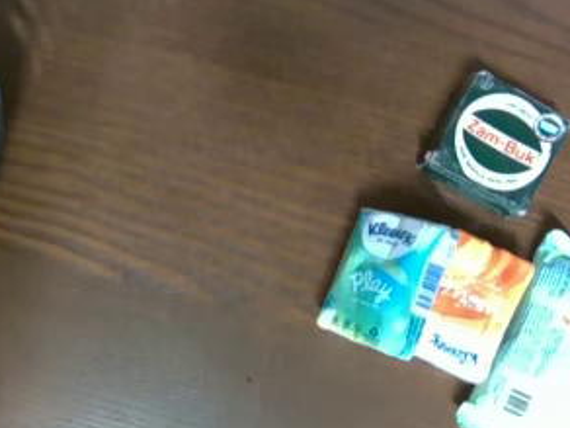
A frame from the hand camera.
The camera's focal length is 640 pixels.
The depth of the surface at [71, 255] is 371 millimetres.
The surface at [442, 272] lies at a distance from the surface at [112, 282] of about 189 millimetres.
The surface at [305, 387] sits 377 millimetres from the camera.
